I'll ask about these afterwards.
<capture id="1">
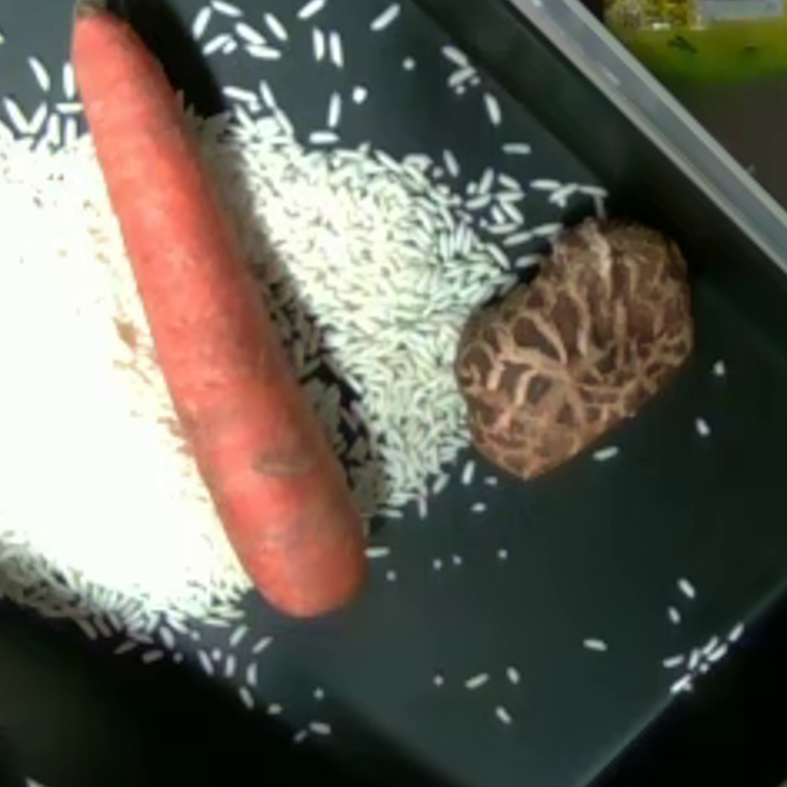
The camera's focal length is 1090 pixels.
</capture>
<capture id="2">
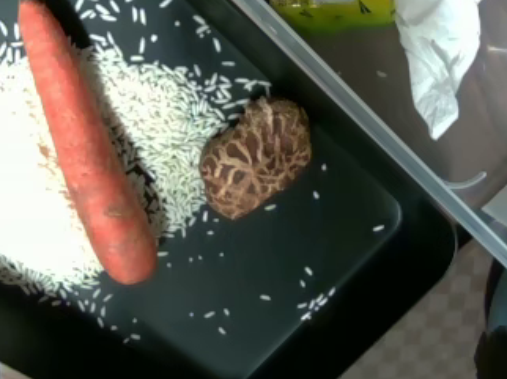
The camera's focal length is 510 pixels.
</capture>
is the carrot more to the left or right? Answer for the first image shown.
Left

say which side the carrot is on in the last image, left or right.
Left

